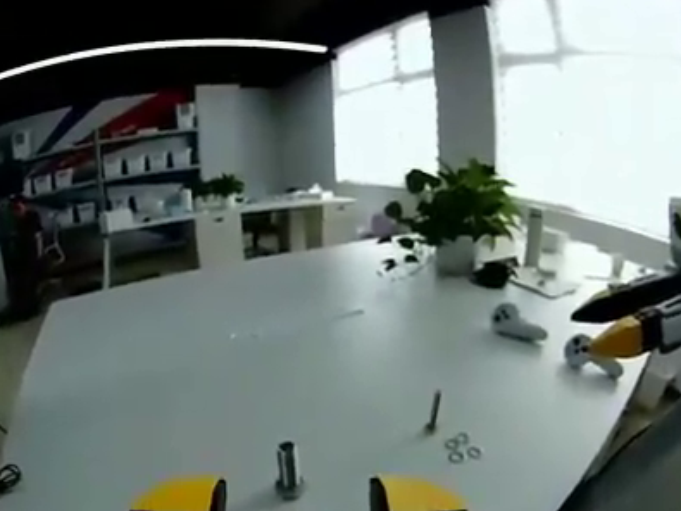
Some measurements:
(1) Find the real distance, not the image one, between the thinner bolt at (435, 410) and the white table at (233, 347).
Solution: 38.9 cm
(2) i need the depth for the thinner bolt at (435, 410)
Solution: 40.9 cm
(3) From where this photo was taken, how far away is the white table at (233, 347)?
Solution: 63.5 cm
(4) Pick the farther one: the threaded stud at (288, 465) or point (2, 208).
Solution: point (2, 208)
